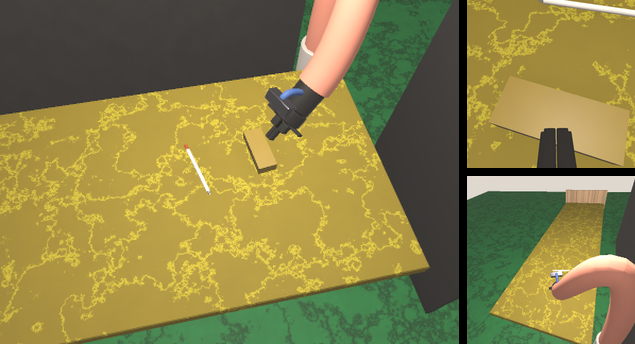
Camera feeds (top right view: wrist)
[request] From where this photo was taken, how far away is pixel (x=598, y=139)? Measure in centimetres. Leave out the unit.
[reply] 11.5
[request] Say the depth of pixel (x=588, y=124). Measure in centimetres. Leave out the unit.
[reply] 12.0
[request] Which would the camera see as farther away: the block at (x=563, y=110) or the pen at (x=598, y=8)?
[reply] pen
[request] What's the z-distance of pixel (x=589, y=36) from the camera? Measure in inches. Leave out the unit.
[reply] 7.0
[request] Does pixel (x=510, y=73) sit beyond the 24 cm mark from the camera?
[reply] no
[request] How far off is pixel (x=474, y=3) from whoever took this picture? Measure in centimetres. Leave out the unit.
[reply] 20.0
